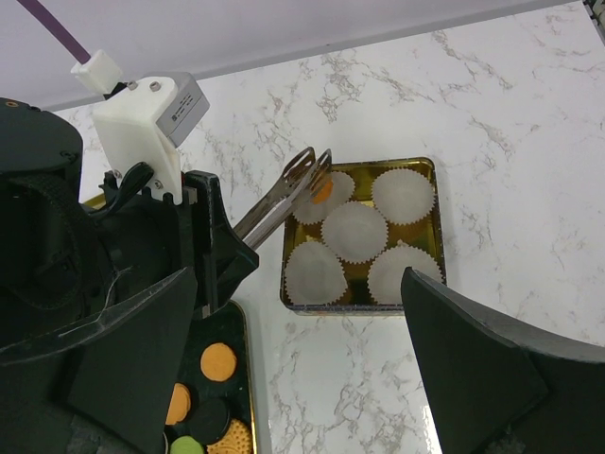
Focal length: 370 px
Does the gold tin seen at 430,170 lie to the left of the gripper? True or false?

false

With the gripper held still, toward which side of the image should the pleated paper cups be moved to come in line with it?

left

